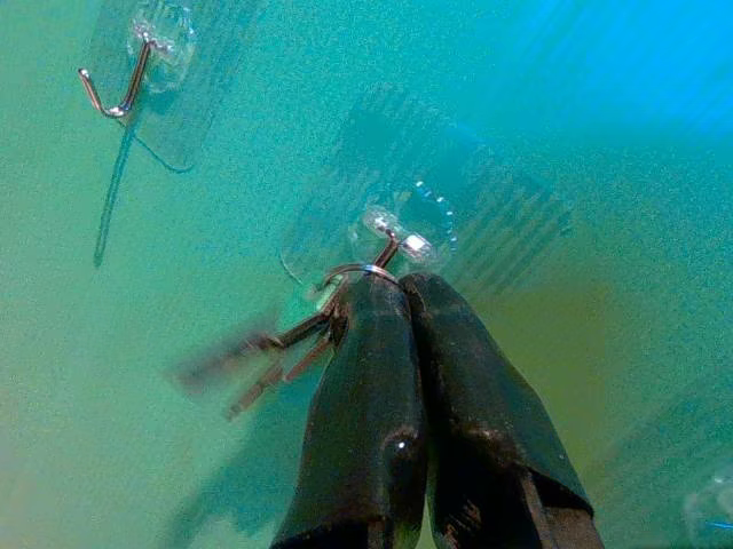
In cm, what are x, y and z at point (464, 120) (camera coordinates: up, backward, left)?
(3.1, -9.8, -2.1)

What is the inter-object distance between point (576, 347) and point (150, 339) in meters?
0.130

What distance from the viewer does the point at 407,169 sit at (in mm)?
105

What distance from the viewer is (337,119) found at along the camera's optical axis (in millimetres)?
111

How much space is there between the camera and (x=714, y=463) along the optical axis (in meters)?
0.091

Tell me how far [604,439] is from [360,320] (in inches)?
2.40

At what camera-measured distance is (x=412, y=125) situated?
0.337 ft

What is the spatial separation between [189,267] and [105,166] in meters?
0.045

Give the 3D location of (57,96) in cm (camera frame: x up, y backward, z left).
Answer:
(5.7, -15.2, 10.1)

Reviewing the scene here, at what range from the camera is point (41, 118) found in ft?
0.519

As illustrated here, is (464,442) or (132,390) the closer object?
(464,442)

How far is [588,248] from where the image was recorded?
0.093 meters

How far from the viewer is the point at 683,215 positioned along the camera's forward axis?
3.35 inches

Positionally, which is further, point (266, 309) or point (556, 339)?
point (266, 309)

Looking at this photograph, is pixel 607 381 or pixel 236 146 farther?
pixel 236 146

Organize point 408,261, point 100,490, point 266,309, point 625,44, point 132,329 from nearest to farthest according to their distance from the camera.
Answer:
point 625,44 → point 408,261 → point 266,309 → point 132,329 → point 100,490

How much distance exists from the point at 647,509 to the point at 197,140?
142 millimetres

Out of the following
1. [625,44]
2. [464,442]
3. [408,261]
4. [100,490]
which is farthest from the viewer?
[100,490]

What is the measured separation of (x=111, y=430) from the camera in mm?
176

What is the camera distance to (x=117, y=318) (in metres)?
0.161

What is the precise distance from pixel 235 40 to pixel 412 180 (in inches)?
2.38

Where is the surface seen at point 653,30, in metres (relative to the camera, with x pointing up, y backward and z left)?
(0.042, -0.081, -0.050)
